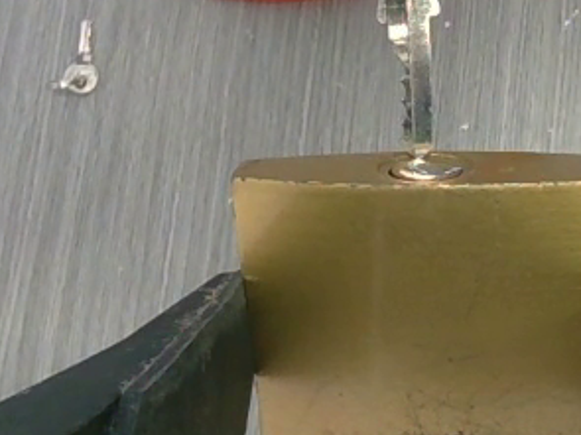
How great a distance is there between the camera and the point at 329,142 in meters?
0.357

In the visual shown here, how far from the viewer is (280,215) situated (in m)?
0.135

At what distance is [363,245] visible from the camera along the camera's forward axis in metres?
0.132

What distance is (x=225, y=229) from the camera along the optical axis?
36.6 cm

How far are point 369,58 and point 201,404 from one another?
25.9 cm

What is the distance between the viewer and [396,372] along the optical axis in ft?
0.454

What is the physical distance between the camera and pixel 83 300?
1.250ft

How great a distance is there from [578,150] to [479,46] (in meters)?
0.060

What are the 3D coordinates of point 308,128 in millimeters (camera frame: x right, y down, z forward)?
(9, -37, 362)

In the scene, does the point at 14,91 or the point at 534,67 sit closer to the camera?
the point at 534,67

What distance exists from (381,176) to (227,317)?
31mm

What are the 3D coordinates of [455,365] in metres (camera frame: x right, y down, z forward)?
(0.027, 0.024, 0.136)

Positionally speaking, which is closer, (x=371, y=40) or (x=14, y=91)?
(x=371, y=40)

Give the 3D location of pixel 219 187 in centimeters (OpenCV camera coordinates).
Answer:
(-2.8, -1.3, 36.9)

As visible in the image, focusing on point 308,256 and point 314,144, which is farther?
point 314,144

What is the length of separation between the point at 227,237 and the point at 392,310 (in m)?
0.234

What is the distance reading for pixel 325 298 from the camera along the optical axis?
138mm

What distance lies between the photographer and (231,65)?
0.377m

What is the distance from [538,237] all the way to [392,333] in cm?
2.8

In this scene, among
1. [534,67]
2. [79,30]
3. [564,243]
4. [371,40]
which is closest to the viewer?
[564,243]

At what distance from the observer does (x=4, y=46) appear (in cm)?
41.4

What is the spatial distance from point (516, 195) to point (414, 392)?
3.8 centimetres

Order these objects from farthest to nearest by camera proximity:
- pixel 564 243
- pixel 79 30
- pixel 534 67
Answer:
pixel 79 30 > pixel 534 67 > pixel 564 243
